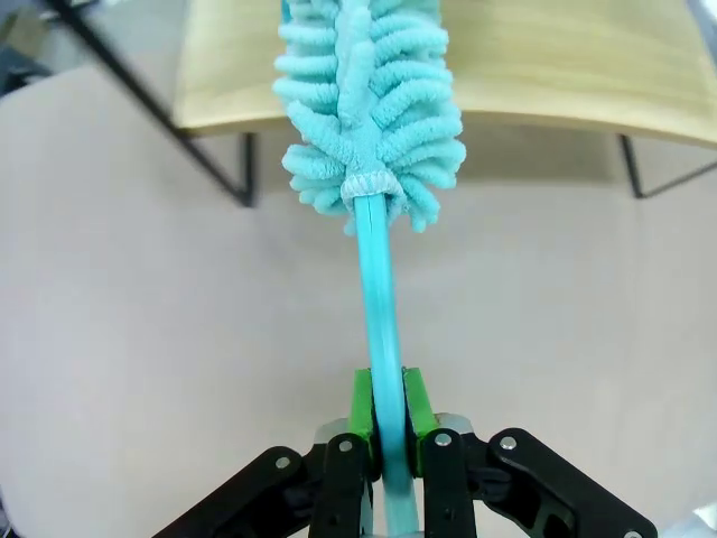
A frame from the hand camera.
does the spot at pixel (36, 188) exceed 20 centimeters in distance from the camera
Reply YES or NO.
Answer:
YES
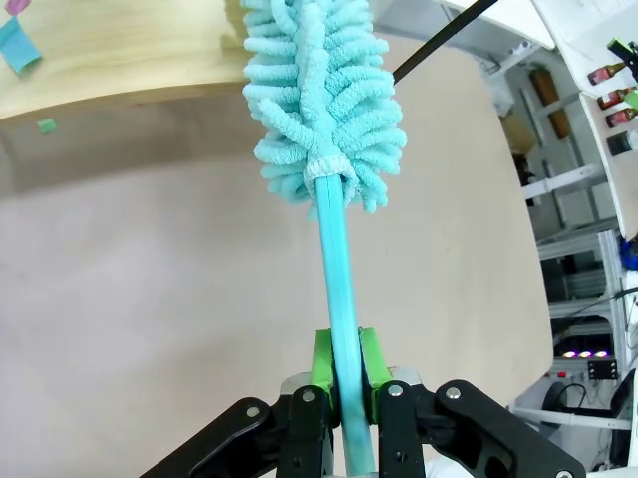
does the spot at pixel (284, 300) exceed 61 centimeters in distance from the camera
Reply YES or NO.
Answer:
NO
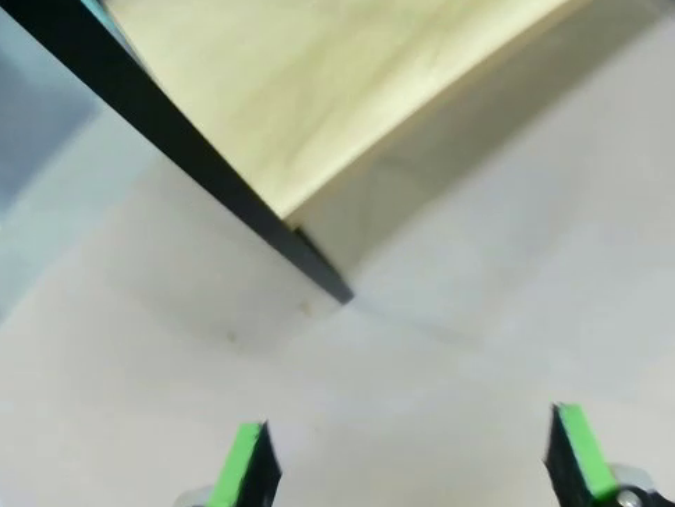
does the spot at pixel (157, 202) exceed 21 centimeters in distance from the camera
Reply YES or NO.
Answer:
YES
